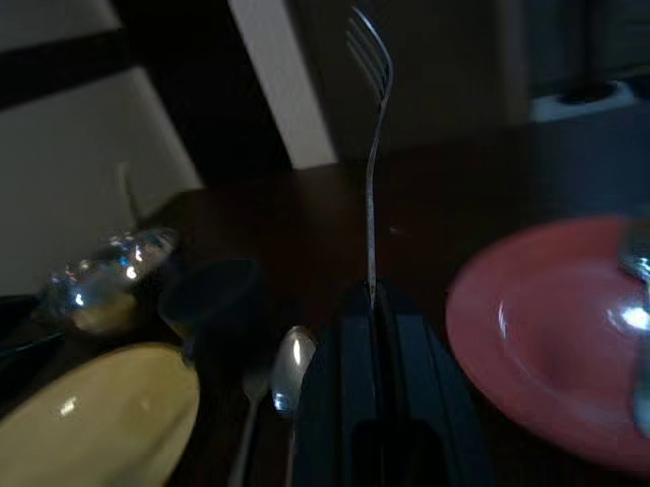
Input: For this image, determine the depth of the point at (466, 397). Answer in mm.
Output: 72 mm
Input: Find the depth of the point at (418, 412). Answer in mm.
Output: 68 mm
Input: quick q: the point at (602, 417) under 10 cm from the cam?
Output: no
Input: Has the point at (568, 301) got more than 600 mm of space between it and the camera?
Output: no
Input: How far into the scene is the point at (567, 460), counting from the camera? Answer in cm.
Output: 21.1 cm
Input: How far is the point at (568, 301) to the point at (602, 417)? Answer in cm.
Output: 9.3 cm
